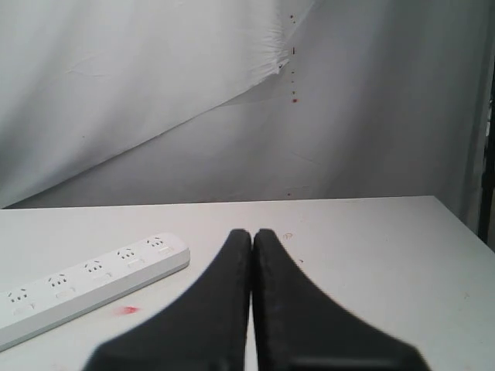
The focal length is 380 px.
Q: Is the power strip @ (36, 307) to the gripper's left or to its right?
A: I'd say left.
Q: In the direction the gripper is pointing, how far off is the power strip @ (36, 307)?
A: That'd be 241 mm.
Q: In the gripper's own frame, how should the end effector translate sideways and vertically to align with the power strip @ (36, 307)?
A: Go 227 mm to the left and 211 mm down.
